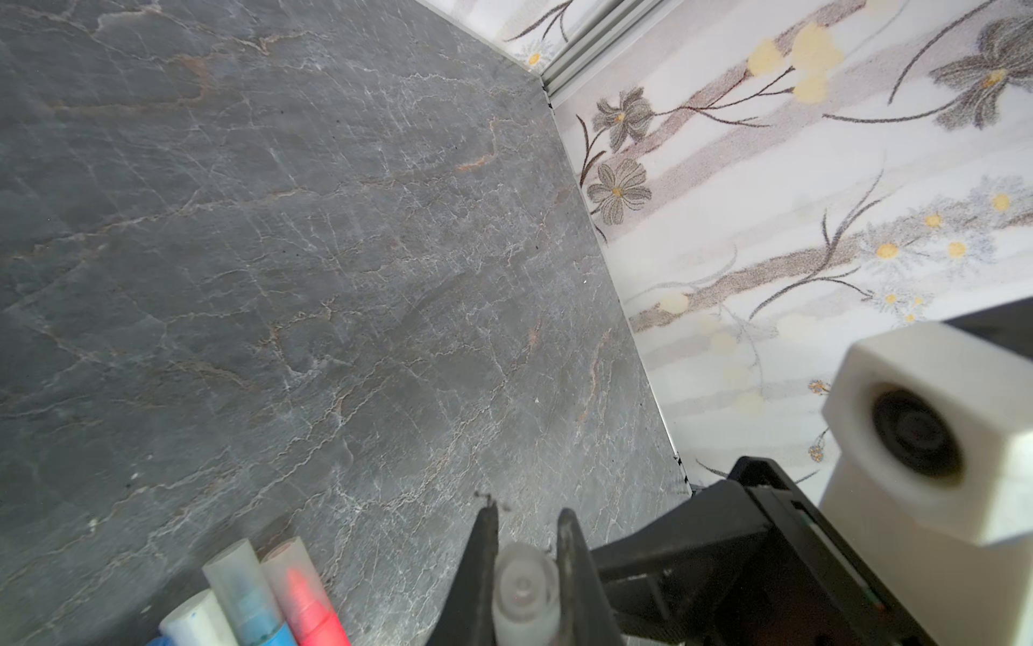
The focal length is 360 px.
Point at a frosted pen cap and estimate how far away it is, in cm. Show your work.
Position in the image: (524, 595)
Edges: (493, 594), (559, 594)
Size in pixels = 559 - 493 = 66 px
Real size: about 1.2 cm
Distance from the camera = focal length * real size / size in pixels = 360 * 1.2 / 66 = 6.5 cm
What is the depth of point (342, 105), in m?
0.255
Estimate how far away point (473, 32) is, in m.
0.439
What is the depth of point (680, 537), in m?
0.112
